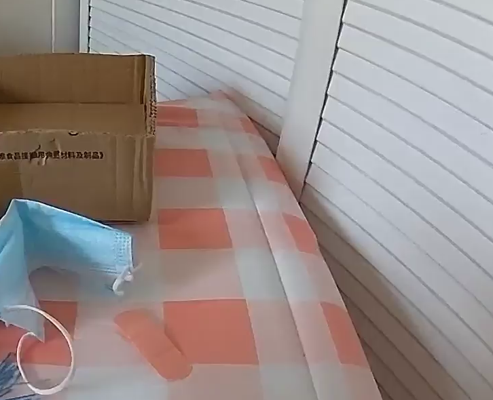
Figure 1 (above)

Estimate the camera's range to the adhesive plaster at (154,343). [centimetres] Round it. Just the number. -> 29
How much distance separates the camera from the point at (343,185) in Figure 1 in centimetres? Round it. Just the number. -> 50
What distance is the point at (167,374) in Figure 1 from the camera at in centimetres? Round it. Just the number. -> 28
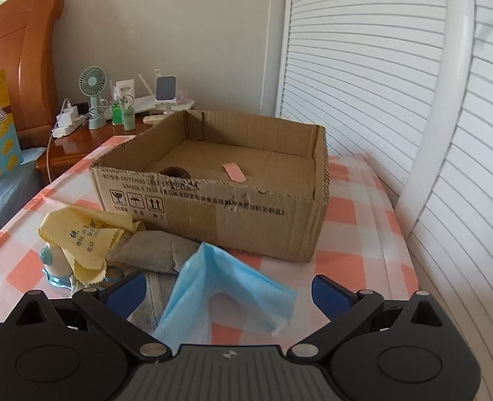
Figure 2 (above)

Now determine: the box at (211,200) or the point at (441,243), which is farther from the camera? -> point at (441,243)
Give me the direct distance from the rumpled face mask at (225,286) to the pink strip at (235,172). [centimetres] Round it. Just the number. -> 20
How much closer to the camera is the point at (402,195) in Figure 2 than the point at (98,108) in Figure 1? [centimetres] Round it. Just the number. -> 21
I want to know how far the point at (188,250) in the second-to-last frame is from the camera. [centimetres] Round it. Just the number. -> 38
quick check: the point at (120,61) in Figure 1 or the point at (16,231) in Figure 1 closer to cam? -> point at (16,231) in Figure 1
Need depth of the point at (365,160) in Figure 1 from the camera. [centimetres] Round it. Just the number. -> 47
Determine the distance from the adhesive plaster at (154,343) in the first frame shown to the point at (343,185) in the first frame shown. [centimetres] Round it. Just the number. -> 28
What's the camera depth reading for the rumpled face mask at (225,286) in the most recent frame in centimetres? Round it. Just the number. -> 20
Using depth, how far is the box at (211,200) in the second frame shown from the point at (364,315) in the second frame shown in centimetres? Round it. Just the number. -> 18
